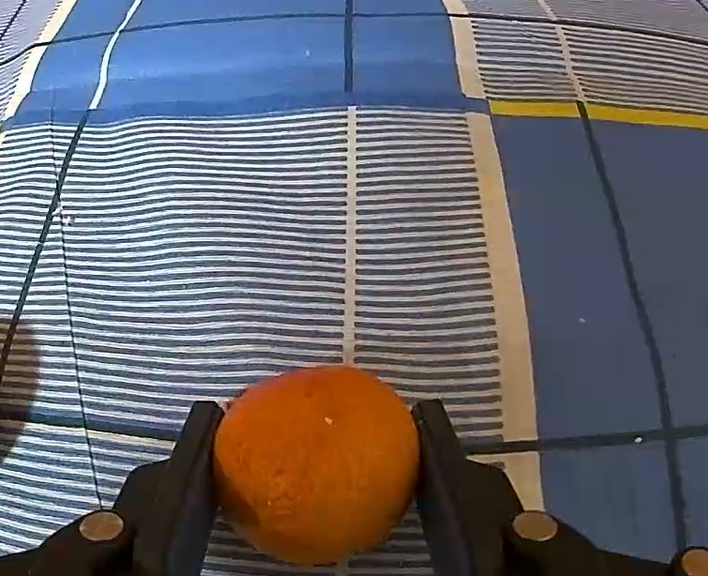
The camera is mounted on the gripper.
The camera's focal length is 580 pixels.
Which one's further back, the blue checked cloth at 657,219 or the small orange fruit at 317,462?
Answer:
The blue checked cloth.
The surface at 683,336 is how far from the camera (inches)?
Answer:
Roughly 5.3 inches.
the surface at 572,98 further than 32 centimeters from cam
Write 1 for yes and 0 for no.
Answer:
0
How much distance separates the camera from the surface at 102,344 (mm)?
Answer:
Roughly 139 millimeters.
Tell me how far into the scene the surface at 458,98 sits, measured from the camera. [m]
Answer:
Roughly 0.179 meters.
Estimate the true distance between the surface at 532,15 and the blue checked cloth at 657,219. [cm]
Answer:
Roughly 10.3 centimeters.
